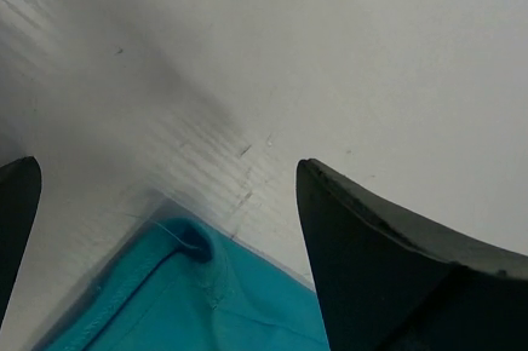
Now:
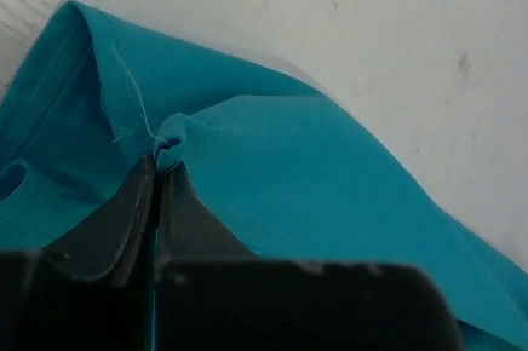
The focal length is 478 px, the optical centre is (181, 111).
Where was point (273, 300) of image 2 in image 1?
on the gripper
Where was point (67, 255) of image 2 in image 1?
on the gripper
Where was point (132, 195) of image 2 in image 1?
on the gripper
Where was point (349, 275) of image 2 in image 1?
on the gripper
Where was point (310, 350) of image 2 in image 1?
on the gripper
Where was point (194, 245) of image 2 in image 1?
on the gripper
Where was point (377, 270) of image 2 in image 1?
on the gripper
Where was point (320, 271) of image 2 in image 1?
on the gripper
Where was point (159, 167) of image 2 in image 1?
on the gripper
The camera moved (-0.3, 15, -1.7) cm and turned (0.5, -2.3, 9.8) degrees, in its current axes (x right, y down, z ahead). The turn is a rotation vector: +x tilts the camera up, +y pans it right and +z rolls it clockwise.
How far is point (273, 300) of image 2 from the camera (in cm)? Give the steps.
Match in image 1: it moves with the camera, so can't triangulate
Estimated depth ≈ 3.1 cm
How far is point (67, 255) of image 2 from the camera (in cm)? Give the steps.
Match in image 1: it moves with the camera, so can't triangulate
Estimated depth ≈ 7.4 cm
